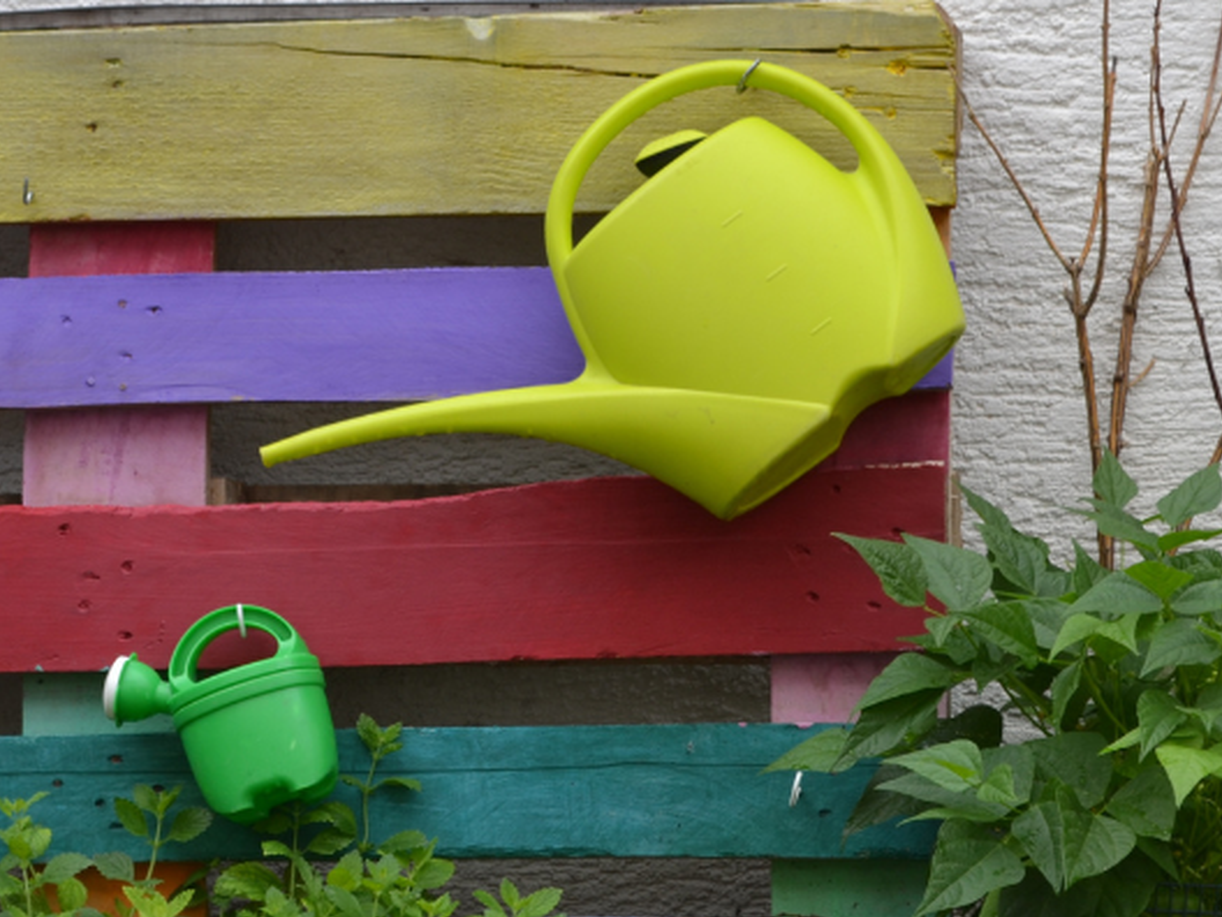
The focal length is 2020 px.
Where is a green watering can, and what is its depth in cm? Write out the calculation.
Pixel: (723, 302)
Edge pixels: (267, 464), (919, 202)
Size in the image = sqrt((919 - 267)^2 + (464 - 202)^2) = 703 px
Real size: about 48.2 cm
Distance = focal length * real size / size in the image = 2020 * 48.2 / 703 = 138.5 cm
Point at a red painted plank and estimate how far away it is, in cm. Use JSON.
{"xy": [114, 582], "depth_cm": 150.6}
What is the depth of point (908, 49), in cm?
149.6
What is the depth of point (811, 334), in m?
1.37
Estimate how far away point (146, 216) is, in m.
1.52
